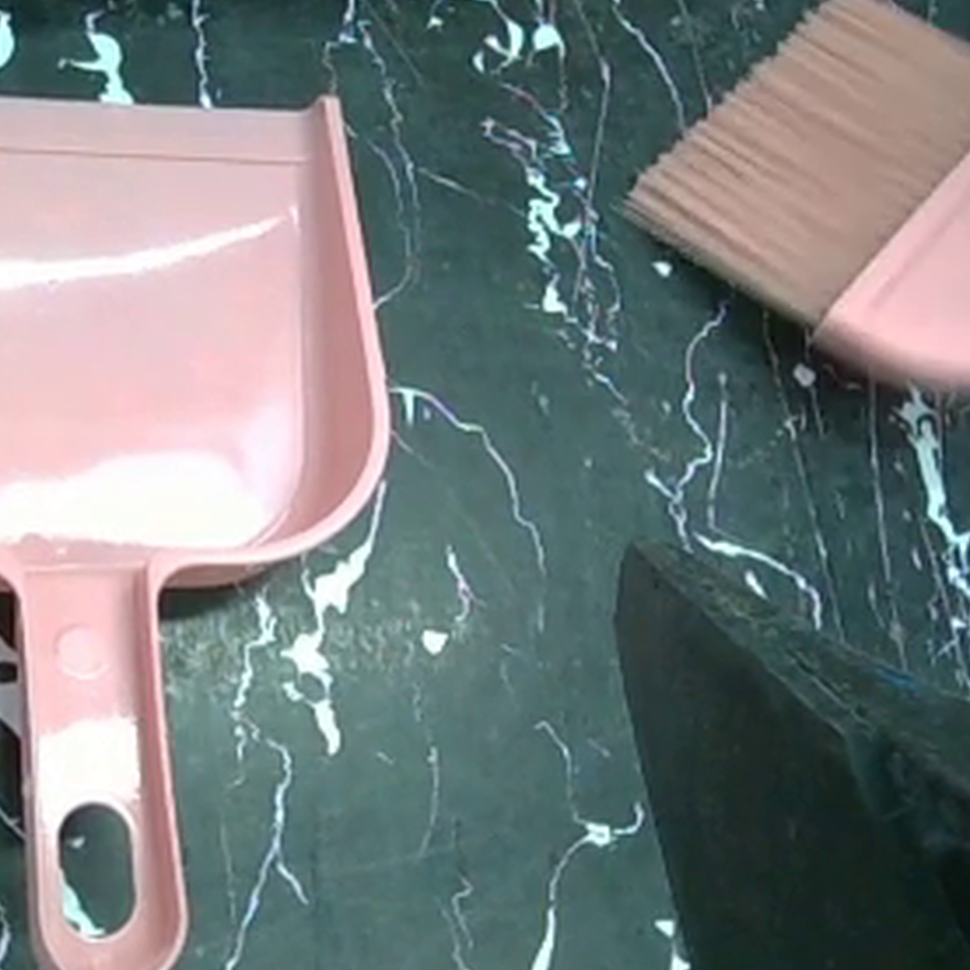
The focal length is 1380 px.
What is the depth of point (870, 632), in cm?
35.3
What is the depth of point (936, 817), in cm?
7.8
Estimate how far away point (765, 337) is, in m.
0.374
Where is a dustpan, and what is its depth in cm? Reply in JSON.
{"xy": [61, 337], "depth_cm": 31.2}
